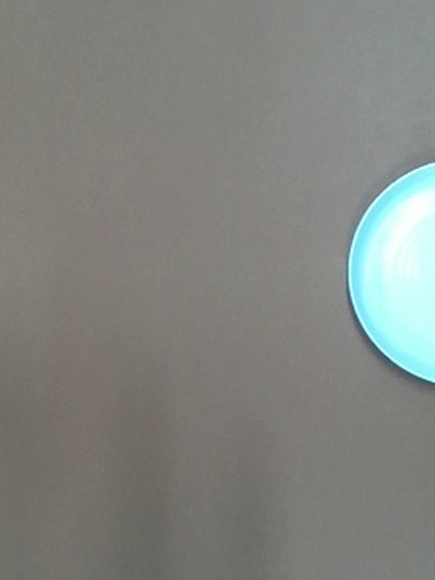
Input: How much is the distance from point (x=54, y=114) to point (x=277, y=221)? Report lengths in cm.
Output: Around 23.7 cm.
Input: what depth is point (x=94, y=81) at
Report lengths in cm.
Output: Around 65.2 cm.
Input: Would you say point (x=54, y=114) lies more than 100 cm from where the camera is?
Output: No.
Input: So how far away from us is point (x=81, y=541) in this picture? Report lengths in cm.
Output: Around 61.9 cm.
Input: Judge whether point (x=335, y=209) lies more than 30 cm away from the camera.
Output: Yes.
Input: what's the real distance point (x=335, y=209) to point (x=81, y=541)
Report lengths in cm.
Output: Around 37.1 cm.
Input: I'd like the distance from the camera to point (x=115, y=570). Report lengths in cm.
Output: Around 61.1 cm.
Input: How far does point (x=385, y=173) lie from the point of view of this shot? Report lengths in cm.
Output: Around 59.6 cm.
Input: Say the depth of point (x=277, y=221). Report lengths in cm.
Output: Around 61.0 cm.
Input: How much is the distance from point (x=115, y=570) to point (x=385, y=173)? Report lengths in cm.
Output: Around 41.9 cm.
